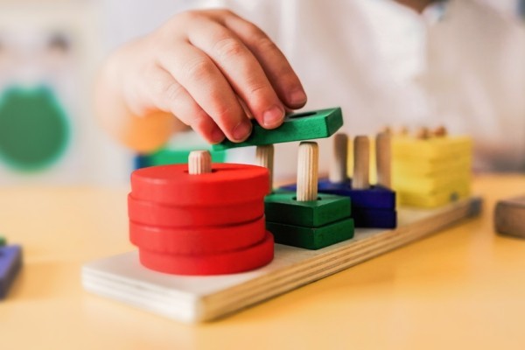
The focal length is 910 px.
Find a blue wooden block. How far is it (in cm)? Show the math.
Position in the image: (357, 195)
Endpoints: (281, 187), (395, 201)
Span in the image = √((395 − 281)² + (201 − 187)²) = 115 px
Physical span ≈ 6.2 cm
Distance from the camera = focal length × physical span / span in the image = 910 × 6.2 / 115 = 49.1 cm
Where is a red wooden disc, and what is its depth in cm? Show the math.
Position in the image: (199, 185)
Endpoints: (131, 185), (268, 183)
Span in the image = √((268 − 131)² + (185 − 183)²) = 137 px
Physical span ≈ 5.9 cm
Distance from the camera = focal length × physical span / span in the image = 910 × 5.9 / 137 = 39.2 cm
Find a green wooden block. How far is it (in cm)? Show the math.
Position in the image: (292, 129)
Endpoints: (213, 147), (342, 117)
Span in the image = √((342 − 213)² + (147 − 117)²) = 132 px
Physical span ≈ 6.5 cm
Distance from the camera = focal length × physical span / span in the image = 910 × 6.5 / 132 = 44.8 cm
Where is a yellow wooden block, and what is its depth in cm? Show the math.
Position in the image: (431, 170)
Endpoints: (392, 175), (471, 164)
Span in the image = √((471 − 392)² + (175 − 164)²) = 80 px
Physical span ≈ 4.9 cm
Distance from the camera = focal length × physical span / span in the image = 910 × 4.9 / 80 = 55.7 cm
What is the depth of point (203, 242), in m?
0.40
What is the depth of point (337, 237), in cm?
45.4
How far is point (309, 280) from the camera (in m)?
0.43
